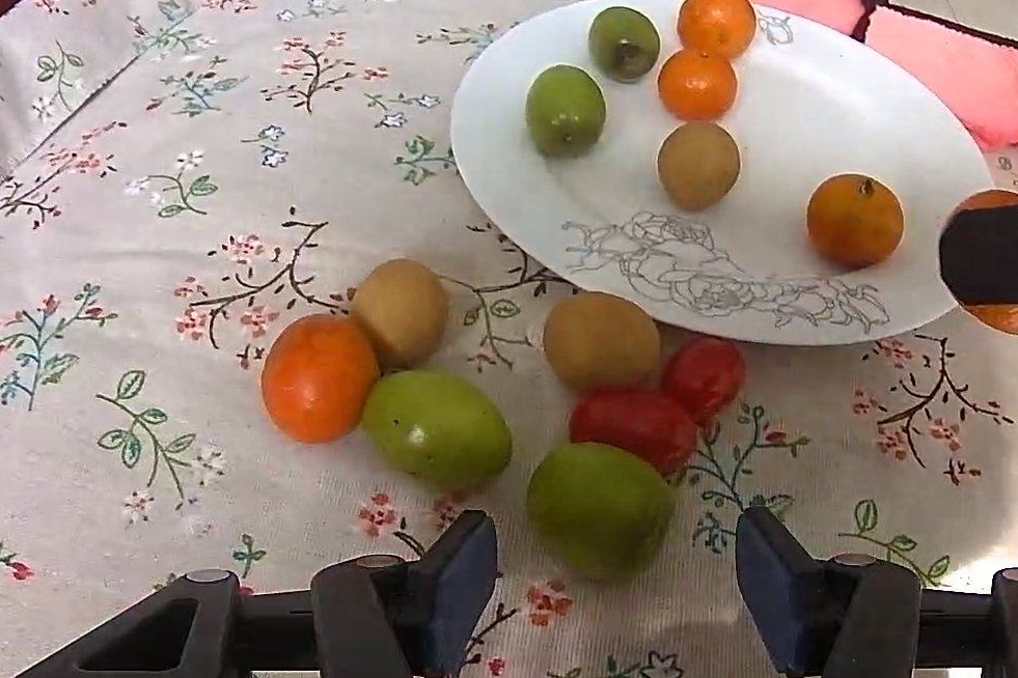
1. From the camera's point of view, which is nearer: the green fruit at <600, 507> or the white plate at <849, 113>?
Pretty sure it's the green fruit.
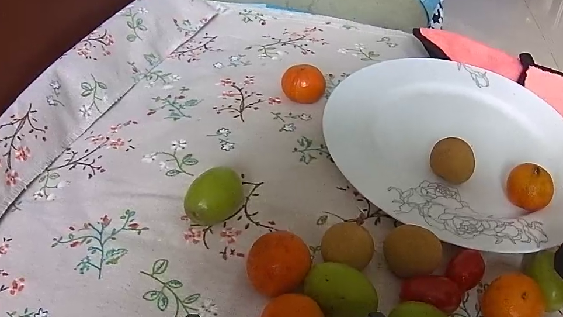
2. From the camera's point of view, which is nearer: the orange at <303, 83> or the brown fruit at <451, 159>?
Pretty sure it's the brown fruit.
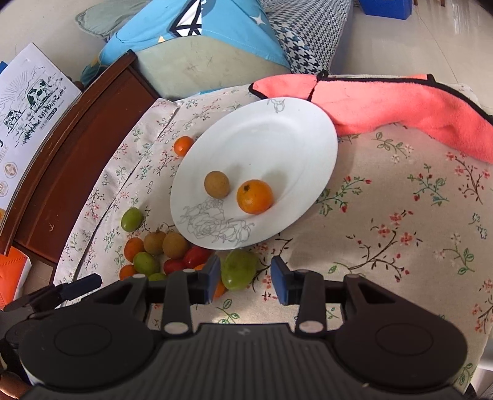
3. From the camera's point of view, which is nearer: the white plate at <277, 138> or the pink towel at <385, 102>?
Pretty sure it's the pink towel.
